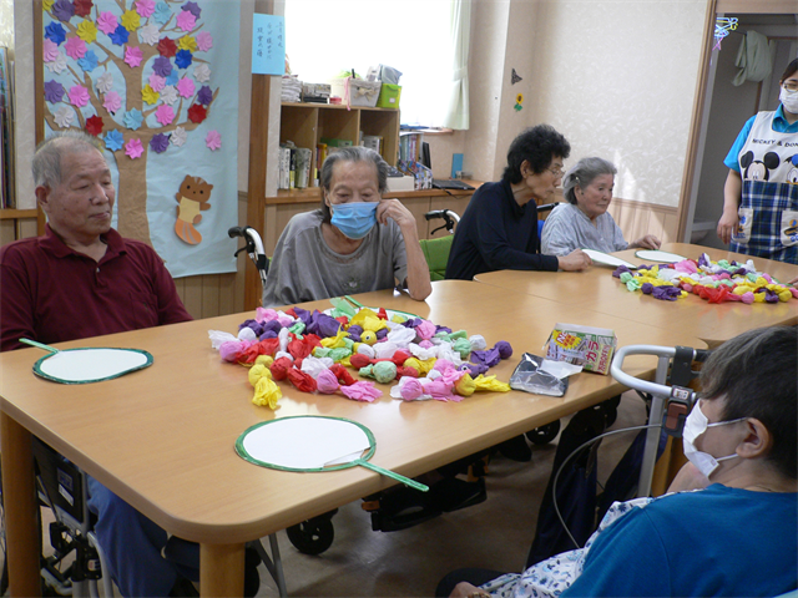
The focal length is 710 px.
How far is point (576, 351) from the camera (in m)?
1.692
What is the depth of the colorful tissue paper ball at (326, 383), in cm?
146.7
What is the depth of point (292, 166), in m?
4.297
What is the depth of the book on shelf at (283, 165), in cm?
421.5
